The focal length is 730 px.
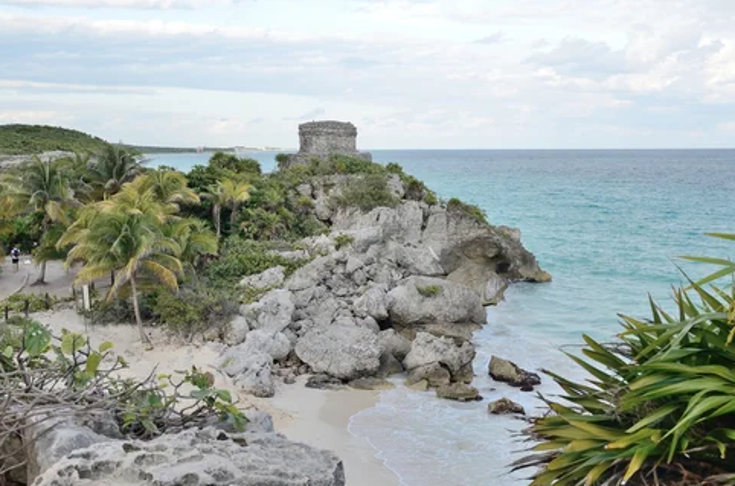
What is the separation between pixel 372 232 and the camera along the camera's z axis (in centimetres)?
3014

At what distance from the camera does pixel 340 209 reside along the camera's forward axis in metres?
35.3

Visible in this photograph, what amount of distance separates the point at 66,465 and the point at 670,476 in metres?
3.80

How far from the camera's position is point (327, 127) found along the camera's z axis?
46279 mm

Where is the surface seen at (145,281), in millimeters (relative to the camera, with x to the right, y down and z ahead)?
(-6607, 1136, 21752)

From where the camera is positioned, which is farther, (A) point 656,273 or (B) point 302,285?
(A) point 656,273

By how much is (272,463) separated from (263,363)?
14.7m

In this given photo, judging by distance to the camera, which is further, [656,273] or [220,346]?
[656,273]

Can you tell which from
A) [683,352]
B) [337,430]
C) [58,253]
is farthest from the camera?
[58,253]

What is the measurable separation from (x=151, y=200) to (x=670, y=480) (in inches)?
930

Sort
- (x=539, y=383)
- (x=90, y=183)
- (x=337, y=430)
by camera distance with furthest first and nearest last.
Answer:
(x=90, y=183) > (x=539, y=383) > (x=337, y=430)

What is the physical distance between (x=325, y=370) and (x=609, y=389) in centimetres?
1596

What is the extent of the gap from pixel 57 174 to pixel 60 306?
596 cm

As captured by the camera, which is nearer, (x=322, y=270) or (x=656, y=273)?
(x=322, y=270)

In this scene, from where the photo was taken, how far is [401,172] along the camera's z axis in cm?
4070

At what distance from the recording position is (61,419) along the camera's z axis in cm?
524

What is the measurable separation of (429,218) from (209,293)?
600 inches

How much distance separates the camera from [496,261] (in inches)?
1427

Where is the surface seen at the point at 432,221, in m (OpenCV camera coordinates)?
(3.12, -1.03, 35.52)

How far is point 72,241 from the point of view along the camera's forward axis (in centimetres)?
2212

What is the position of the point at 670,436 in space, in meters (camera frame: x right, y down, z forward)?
(1.86, 1.19, 4.54)

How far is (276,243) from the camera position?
97.3ft

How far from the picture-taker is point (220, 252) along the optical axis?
28.7m
